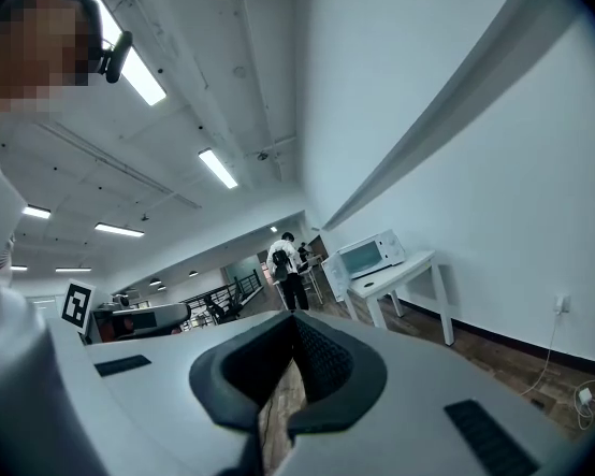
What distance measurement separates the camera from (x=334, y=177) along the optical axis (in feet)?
6.26

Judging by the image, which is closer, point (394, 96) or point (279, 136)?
point (394, 96)

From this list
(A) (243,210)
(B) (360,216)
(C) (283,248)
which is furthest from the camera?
(A) (243,210)

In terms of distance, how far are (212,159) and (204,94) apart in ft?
2.88

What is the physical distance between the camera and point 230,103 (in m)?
1.71

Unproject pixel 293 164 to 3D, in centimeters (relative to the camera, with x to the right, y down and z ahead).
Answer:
(-8.6, -168.6, 353.5)

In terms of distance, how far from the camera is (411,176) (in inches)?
37.40

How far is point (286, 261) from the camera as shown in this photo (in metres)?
2.82

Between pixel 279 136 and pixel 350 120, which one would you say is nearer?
pixel 350 120

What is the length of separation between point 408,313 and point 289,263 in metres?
1.95

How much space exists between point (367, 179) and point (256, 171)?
2.85 meters

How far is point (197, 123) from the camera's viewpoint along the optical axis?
1.81 meters

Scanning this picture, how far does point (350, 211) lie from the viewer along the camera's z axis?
87.74 inches

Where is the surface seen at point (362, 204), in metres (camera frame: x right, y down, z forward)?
(0.773, -0.392, 1.828)

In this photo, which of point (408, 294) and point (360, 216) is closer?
point (408, 294)

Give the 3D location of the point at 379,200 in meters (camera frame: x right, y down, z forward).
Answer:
(0.806, -0.363, 1.467)

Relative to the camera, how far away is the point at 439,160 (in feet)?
2.25

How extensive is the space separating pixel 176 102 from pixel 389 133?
2.38 m

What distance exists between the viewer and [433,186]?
0.81 meters

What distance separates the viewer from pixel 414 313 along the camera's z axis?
144.6 cm

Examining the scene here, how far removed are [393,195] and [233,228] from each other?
3.67m

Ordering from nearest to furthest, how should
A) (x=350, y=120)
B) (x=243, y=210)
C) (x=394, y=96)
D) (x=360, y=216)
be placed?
1. (x=394, y=96)
2. (x=350, y=120)
3. (x=360, y=216)
4. (x=243, y=210)

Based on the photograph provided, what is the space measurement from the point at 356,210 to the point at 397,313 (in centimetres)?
135.0
